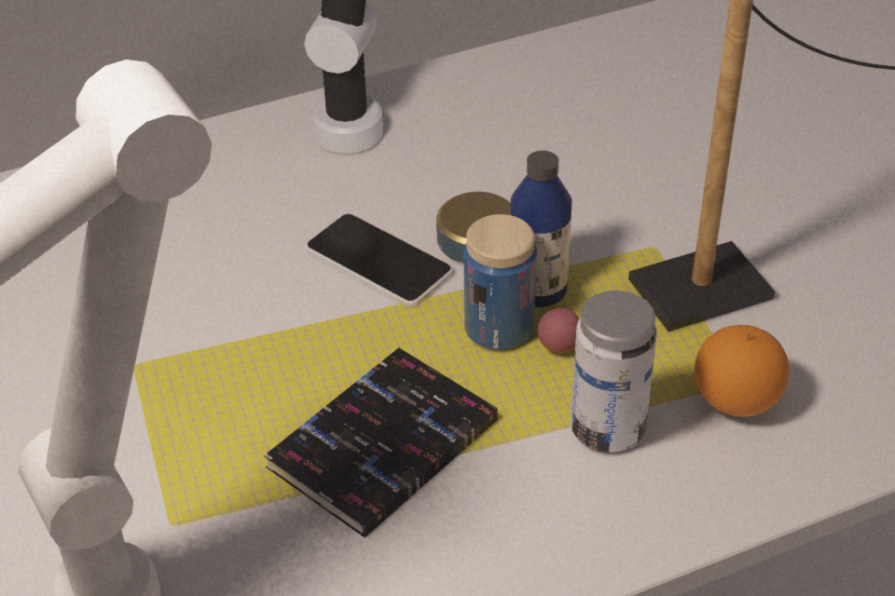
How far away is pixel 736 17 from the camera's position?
1.238 meters

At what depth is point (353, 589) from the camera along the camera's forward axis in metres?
1.206

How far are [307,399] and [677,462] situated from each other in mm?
342

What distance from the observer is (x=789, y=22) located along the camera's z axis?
1.818 meters

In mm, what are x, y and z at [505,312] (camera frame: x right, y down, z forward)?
(54, 13, 1365)

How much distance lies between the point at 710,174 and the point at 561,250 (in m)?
0.159

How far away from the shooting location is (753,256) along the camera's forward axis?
150.0cm

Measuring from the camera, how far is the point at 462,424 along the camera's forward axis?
4.317 feet

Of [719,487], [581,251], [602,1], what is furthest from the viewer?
[602,1]

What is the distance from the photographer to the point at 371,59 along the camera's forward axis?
130.94 inches

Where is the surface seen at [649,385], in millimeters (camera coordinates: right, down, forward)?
(174, 75, 1270)

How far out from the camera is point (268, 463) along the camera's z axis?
4.260 ft

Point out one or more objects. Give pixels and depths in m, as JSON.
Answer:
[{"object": "phone", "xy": [379, 260], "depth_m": 1.490}, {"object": "bottle", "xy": [546, 223], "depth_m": 1.376}]

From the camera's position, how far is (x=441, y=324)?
4.700 ft

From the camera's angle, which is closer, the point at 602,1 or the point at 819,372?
the point at 819,372

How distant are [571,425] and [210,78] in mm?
2146

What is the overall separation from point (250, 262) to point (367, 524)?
375 mm

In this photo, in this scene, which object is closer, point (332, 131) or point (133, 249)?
point (133, 249)
